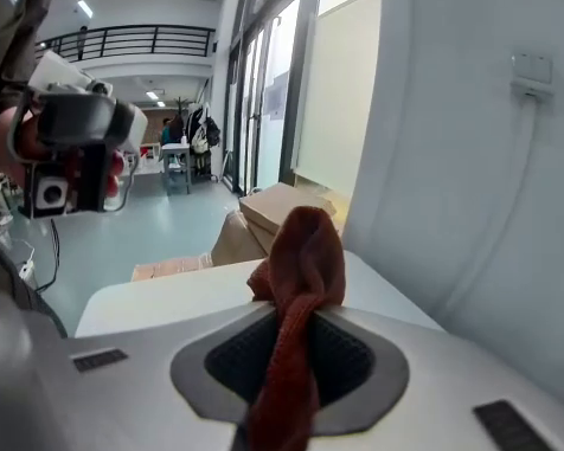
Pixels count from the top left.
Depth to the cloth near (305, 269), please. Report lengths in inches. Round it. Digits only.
4
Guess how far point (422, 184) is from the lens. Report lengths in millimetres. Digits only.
323
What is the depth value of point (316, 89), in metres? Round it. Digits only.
0.98
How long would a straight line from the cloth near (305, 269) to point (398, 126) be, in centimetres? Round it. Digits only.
43
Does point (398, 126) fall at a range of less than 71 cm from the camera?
yes
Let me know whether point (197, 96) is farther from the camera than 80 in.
yes
